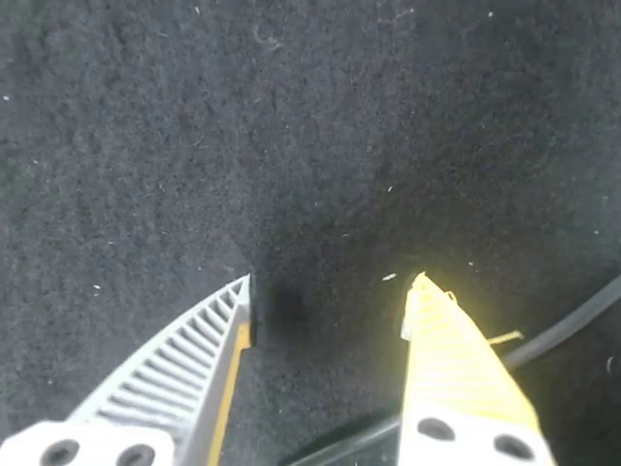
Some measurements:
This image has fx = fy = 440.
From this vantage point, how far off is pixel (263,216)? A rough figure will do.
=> Approximately 127 millimetres.
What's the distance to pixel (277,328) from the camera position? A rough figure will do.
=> Approximately 128 millimetres.
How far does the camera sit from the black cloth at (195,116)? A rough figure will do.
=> Approximately 126 millimetres.
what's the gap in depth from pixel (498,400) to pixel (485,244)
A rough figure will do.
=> Approximately 50 millimetres.
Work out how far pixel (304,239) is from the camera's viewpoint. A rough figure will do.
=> Approximately 127 millimetres.
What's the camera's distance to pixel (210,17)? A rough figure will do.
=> Approximately 125 millimetres.
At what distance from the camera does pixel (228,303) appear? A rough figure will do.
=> Approximately 113 millimetres.
